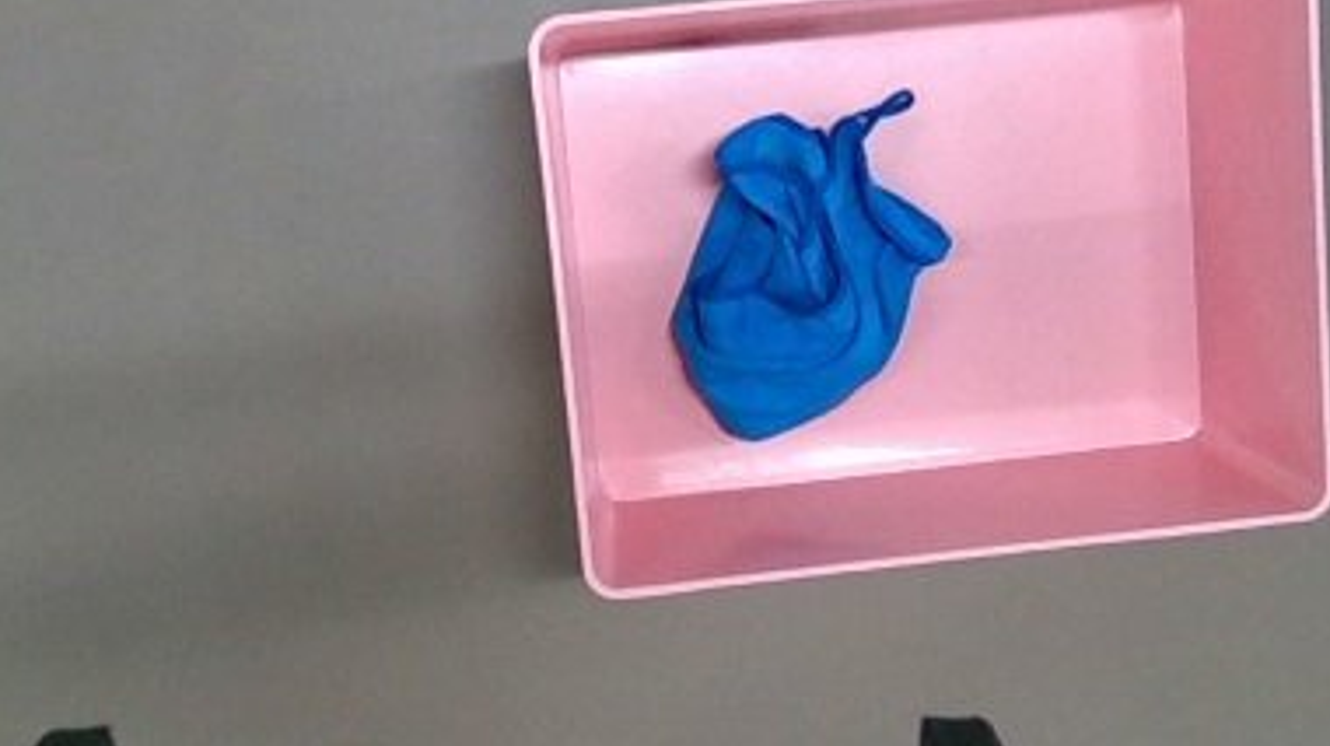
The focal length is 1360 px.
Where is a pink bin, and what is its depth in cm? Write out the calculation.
Pixel: (1111, 373)
Opposite edges: (557, 310), (1320, 239)
Size in the image = √((1320 − 557)² + (310 − 239)²) = 766 px
Real size ≈ 33.6 cm
Distance from the camera = focal length × real size ÷ size in the image = 1360 × 33.6 ÷ 766 = 59.7 cm
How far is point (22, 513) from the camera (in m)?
0.651
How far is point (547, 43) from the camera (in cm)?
56.8
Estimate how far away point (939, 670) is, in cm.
67.6
